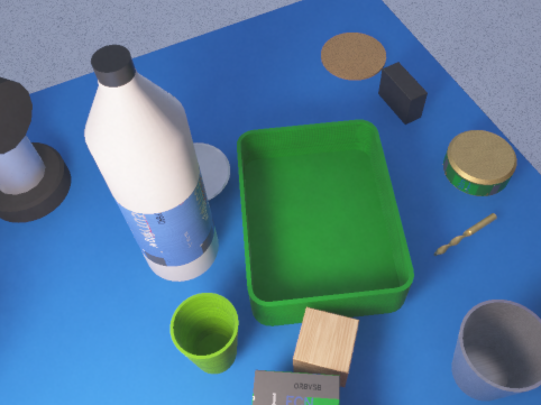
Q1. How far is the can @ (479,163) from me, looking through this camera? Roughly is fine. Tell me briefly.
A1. The can @ (479,163) sits 70 cm from the camera.

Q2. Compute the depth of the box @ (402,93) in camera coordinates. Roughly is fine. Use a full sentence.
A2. The distance between the camera and the box @ (402,93) comes out to 75 cm.

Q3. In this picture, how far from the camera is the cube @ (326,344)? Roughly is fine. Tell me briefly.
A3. The cube @ (326,344) appears at a camera distance of 57 cm.

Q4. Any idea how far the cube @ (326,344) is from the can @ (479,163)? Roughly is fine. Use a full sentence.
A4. A straight line from the cube @ (326,344) to the can @ (479,163) would be 31 cm long.

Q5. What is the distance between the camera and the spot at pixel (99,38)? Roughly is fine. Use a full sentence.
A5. The camera sees the spot at pixel (99,38) at a depth of 226 cm.

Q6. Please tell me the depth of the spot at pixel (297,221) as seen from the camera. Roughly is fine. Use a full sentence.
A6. The distance from the camera to the spot at pixel (297,221) is 70 cm.

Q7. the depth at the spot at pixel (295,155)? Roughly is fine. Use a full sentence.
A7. The camera is separated from the spot at pixel (295,155) by 75 cm.

